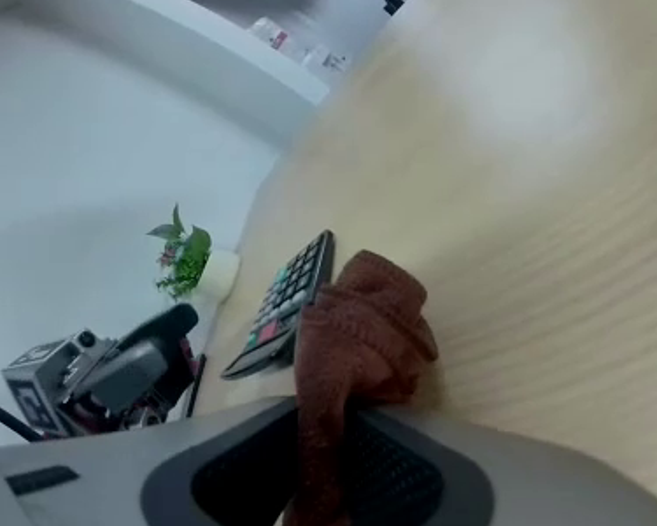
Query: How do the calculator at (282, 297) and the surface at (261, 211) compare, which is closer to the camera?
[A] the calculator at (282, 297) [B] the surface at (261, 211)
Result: A
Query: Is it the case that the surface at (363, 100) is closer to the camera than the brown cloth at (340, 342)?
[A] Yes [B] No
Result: B
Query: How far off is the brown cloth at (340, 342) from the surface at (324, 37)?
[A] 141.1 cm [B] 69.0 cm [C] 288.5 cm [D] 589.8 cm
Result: D
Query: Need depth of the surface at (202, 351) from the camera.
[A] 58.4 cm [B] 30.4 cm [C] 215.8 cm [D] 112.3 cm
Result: A
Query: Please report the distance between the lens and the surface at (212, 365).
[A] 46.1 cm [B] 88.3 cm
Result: A
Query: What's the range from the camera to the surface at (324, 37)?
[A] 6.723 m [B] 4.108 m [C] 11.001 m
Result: B
